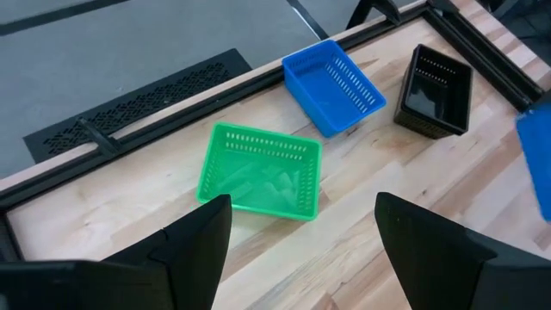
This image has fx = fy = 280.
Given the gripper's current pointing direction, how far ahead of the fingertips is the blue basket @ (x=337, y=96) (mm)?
427
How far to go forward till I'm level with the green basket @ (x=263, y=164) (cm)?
31.2
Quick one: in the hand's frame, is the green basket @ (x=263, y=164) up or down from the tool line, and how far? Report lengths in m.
0.103 down
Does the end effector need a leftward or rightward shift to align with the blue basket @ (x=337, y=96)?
right
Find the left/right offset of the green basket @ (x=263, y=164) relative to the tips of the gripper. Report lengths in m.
0.035 to the left
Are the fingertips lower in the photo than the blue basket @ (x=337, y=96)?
yes
